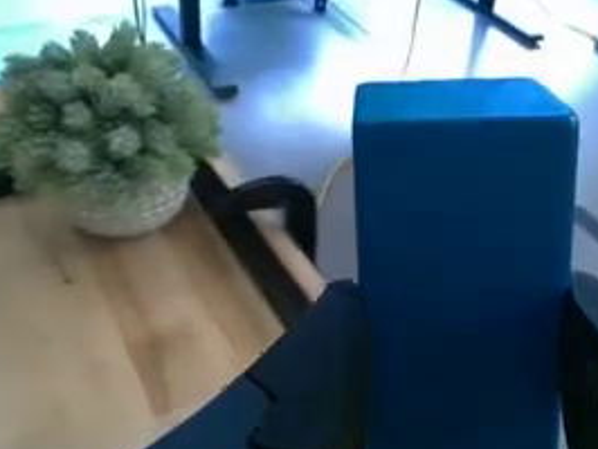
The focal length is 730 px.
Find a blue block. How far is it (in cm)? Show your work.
Position in the image: (464, 142)
Edge pixels: (363, 289), (567, 289)
Size in pixels = 567 − 363 = 204 px
Real size ≈ 2.8 cm
Depth = focal length × real size ÷ size in pixels = 730 × 2.8 ÷ 204 = 10.0 cm
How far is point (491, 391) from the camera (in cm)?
10.4
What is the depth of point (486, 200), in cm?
9.4
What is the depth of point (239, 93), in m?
2.517
